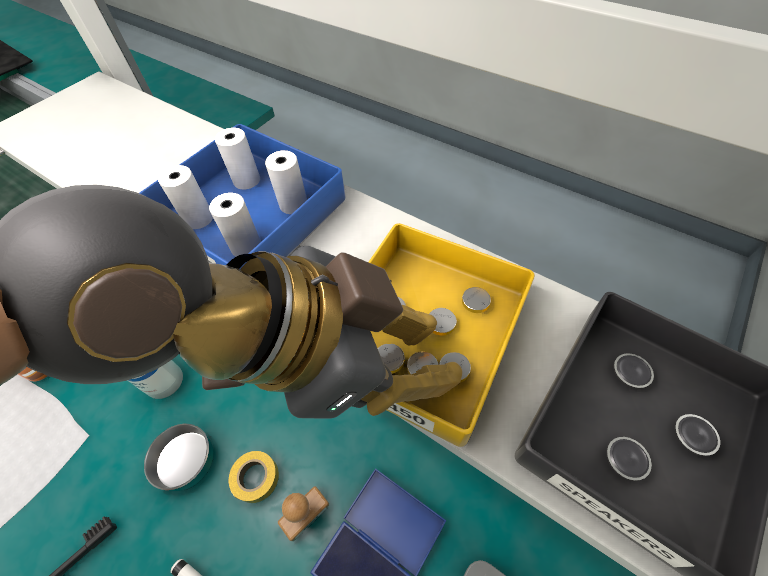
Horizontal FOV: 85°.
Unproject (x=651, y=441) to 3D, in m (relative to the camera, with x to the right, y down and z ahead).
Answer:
(0.189, 0.108, 0.296)

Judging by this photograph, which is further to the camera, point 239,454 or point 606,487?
point 239,454

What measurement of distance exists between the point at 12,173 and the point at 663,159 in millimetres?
2103

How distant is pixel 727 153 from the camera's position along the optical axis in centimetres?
148.5

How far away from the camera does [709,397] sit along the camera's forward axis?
31.2 centimetres

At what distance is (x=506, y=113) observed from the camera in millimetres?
1868

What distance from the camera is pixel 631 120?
159.1 centimetres

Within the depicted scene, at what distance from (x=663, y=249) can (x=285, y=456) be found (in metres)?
1.762

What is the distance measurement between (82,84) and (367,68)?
177.5cm

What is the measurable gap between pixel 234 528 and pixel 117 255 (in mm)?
534

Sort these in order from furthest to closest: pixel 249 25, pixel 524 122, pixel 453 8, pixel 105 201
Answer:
pixel 249 25, pixel 524 122, pixel 453 8, pixel 105 201

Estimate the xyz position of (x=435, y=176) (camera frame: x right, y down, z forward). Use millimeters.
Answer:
(249, -540, 2029)

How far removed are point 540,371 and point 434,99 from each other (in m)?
1.971

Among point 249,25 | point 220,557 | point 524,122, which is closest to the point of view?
point 220,557

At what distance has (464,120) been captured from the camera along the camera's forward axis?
6.630 ft

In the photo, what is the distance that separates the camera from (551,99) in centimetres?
171.0

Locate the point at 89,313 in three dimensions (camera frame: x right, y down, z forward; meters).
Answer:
(-0.087, 0.008, 0.124)

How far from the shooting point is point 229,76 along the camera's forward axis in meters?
2.630

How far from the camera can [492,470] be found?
0.292 meters

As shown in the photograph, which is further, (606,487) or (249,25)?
(249,25)

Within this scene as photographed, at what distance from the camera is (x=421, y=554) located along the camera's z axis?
51.5 centimetres

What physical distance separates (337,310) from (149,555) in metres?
0.538

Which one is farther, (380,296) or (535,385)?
(535,385)
